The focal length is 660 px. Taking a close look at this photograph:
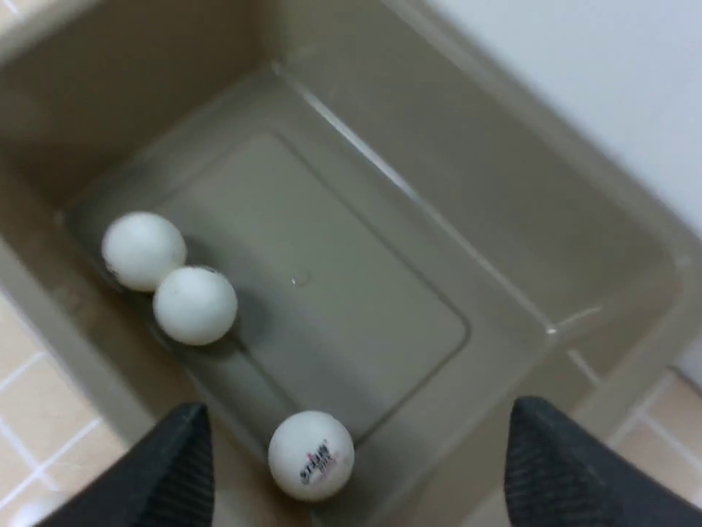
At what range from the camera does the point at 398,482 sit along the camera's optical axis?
0.326 metres

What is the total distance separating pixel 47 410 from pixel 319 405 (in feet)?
0.451

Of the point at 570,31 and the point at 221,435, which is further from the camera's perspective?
the point at 221,435

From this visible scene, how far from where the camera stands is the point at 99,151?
0.364m

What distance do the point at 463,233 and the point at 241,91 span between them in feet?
0.528

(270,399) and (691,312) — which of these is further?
(270,399)

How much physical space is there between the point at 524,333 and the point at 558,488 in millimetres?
275

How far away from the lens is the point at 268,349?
348 millimetres

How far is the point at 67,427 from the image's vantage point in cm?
32.9

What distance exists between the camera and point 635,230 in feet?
0.945

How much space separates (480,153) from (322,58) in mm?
113

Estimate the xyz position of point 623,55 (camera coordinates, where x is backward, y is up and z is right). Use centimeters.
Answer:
(-26.1, 8.0, 10.5)

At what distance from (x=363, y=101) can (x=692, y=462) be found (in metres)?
0.255

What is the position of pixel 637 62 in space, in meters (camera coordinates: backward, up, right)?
(-0.259, 0.077, 0.109)

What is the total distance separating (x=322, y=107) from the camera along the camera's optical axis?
1.331 ft

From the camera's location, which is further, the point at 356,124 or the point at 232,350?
the point at 356,124

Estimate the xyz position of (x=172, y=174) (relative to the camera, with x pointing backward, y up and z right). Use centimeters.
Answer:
(-38.7, 5.2, -10.5)

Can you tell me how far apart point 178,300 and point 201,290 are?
1.3 centimetres

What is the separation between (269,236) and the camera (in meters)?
0.374

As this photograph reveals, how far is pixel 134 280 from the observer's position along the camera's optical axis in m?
0.337

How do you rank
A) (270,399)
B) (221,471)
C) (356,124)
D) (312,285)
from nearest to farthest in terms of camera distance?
(221,471) < (270,399) < (312,285) < (356,124)

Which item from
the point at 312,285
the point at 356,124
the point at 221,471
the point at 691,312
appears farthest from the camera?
the point at 356,124

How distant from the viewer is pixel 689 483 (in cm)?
33.5
